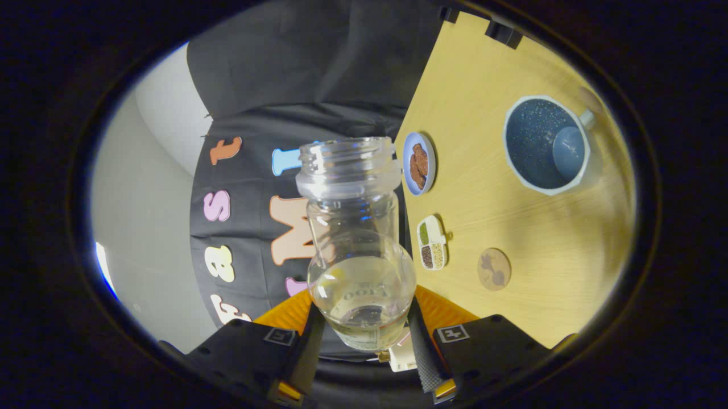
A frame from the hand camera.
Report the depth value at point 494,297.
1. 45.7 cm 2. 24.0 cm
2.
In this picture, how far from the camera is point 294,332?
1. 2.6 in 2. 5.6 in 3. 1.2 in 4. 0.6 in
1.
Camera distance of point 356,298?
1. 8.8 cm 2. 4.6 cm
1.
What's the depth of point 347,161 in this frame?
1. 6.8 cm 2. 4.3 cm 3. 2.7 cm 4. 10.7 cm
1.
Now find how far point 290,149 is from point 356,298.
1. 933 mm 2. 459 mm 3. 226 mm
1.
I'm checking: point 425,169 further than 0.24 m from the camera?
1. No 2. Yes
2.
